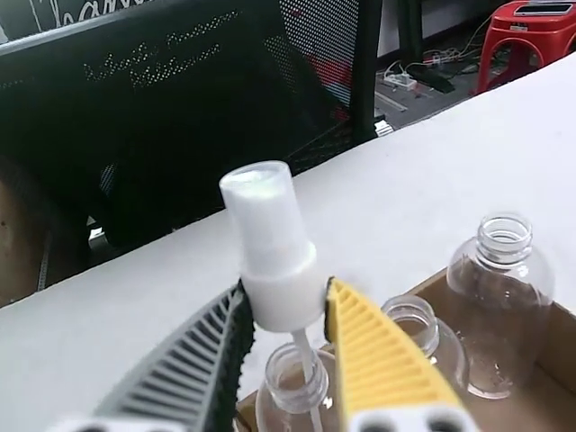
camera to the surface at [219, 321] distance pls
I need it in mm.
106
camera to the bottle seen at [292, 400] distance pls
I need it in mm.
142
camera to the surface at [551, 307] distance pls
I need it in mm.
190
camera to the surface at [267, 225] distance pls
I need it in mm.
110
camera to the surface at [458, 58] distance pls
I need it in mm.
1962
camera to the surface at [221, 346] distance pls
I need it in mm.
98
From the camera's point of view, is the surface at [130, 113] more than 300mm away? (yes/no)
yes
